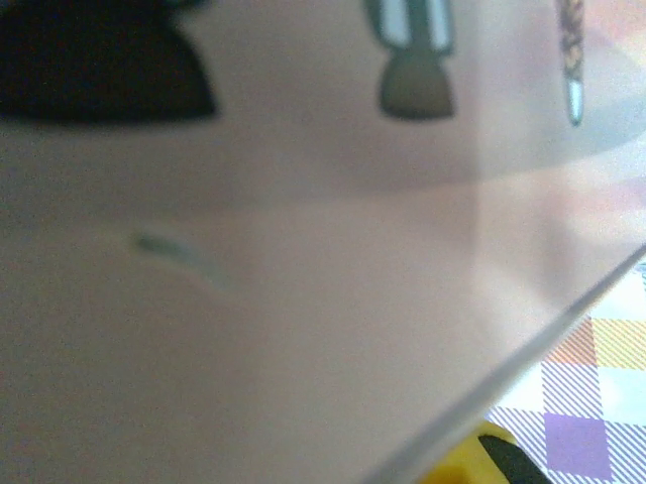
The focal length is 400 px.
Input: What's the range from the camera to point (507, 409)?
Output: 70.2 centimetres
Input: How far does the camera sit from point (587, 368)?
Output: 69.0 centimetres
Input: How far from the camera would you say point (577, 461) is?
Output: 63.7 centimetres
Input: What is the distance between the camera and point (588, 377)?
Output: 68.3 centimetres
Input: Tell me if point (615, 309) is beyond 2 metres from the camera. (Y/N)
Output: N
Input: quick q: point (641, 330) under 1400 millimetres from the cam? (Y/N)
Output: Y
